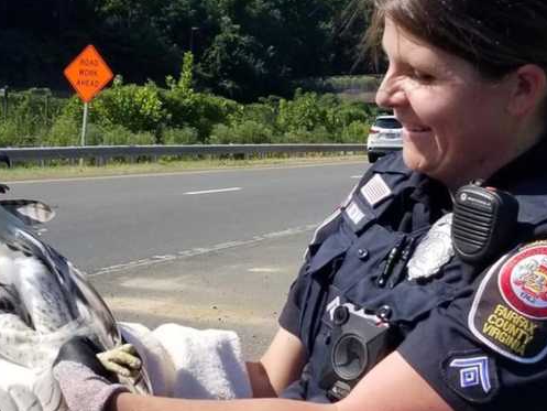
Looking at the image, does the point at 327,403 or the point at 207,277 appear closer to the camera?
the point at 327,403

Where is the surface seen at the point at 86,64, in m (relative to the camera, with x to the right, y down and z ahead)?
(-4.47, -3.37, 21.66)

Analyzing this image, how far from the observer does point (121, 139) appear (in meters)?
25.4

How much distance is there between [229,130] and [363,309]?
30262 millimetres

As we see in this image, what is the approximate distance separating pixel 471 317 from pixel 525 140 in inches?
16.4

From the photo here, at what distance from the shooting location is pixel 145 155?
23.3 meters

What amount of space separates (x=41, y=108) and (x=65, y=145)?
11.9 feet

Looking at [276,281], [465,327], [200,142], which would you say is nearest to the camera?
[465,327]

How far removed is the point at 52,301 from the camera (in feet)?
7.26

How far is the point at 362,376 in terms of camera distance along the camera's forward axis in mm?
1795

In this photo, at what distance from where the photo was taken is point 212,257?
9.33 meters

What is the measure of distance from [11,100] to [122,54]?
165 feet

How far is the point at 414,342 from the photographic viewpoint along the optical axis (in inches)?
65.6

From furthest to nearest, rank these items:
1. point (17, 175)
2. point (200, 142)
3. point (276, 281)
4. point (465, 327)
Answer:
1. point (200, 142)
2. point (17, 175)
3. point (276, 281)
4. point (465, 327)

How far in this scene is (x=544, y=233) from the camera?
1659 mm

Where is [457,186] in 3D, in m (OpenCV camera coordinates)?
(0.39, -0.04, 1.95)

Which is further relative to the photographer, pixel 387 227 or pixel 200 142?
pixel 200 142

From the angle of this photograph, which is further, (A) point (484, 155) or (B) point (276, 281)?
(B) point (276, 281)

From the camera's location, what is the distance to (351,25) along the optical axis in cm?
262

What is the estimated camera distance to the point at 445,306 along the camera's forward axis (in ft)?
5.56

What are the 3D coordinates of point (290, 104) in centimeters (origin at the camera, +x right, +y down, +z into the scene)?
(75, -464, 4193)

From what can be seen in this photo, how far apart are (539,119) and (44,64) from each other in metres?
67.2

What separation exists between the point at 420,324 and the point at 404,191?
0.43m
